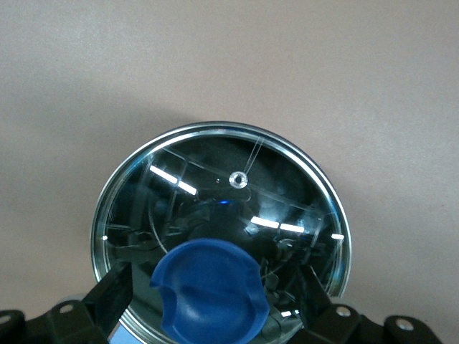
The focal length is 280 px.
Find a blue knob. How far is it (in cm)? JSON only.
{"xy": [210, 291], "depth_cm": 13.5}
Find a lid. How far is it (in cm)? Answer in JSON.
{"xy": [215, 193], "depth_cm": 20.8}
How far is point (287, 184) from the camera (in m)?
0.196
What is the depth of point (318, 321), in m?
0.098
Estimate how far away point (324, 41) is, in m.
0.240
